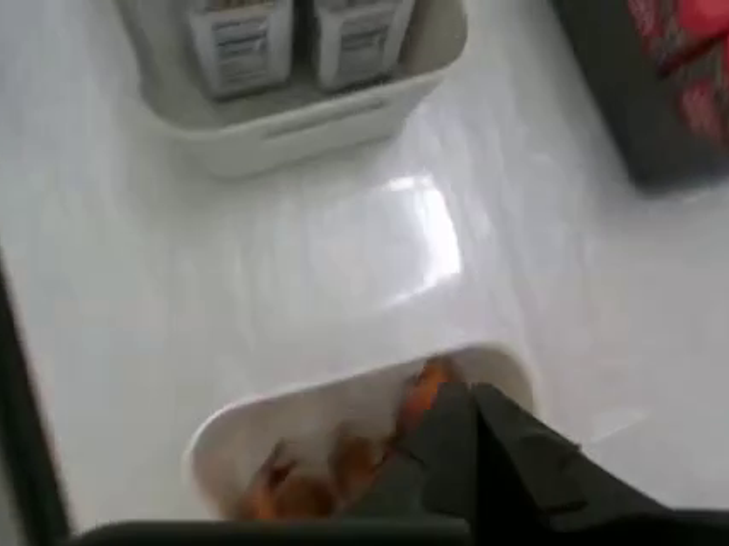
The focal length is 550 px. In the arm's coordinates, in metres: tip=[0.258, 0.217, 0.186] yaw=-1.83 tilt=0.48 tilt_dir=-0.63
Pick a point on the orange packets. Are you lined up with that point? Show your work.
Orange packets: pixel (306, 487)
Going straight down, the gripper lands at: (376, 377)
Gap right in the image ≈ -0.033 m
Gap up in the image ≈ -0.051 m
Image right, in the arm's axes = (cos(yaw), sin(yaw)) = (cos(-1.83), sin(-1.83)) = (-0.256, -0.967)
Image up, in the arm's axes = (-sin(yaw), cos(yaw)) = (0.967, -0.256)
Move = gap right · image right + gap up · image up = -0.033 · (-0.256, -0.967) + (-0.051) · (0.967, -0.256) = (-0.041, 0.045) m
Target = tip + move = (0.258, 0.217) + (-0.041, 0.045) = (0.217, 0.262) m
Distance to move = √((-0.041)² + 0.045²) = 0.061 m
Lined up (within 0.02 m)? 0.061 ≥ 0.02, so no
